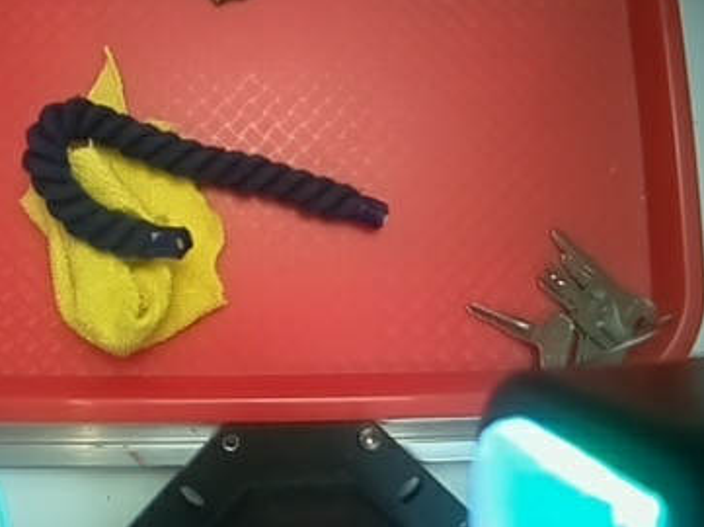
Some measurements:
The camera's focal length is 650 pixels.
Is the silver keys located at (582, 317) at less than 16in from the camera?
Yes.

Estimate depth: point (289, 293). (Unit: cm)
30.3cm.

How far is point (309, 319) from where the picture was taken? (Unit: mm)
304mm.

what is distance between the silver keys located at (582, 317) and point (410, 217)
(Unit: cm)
9.3cm.

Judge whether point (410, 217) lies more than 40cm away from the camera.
No.

